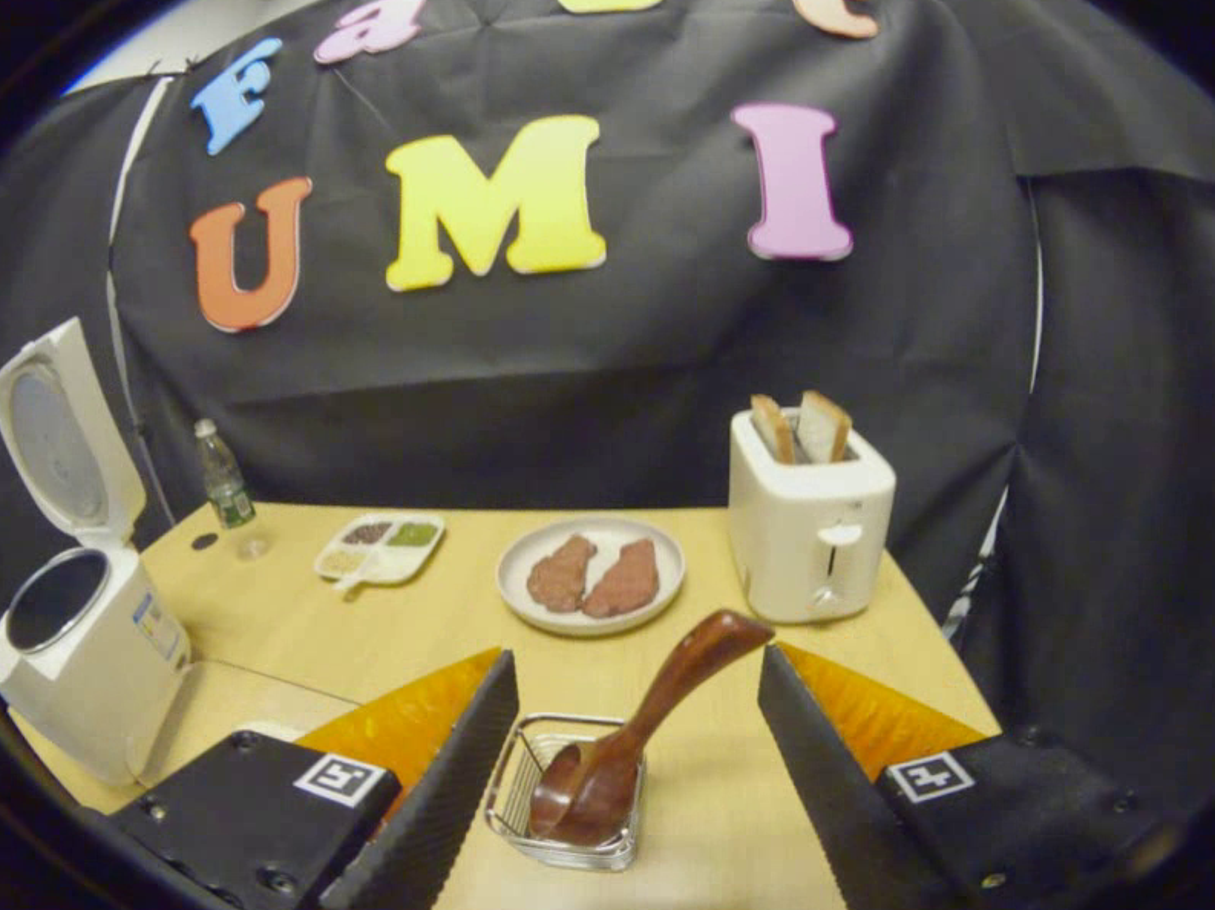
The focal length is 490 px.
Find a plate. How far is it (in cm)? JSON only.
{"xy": [515, 569], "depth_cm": 52.5}
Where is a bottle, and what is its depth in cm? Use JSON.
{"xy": [222, 480], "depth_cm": 50.2}
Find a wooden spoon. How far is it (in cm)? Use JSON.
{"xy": [639, 729], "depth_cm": 20.4}
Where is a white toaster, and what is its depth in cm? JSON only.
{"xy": [806, 532], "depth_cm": 37.8}
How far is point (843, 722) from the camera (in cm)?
9.4
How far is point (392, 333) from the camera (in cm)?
70.0
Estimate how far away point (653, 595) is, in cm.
47.2
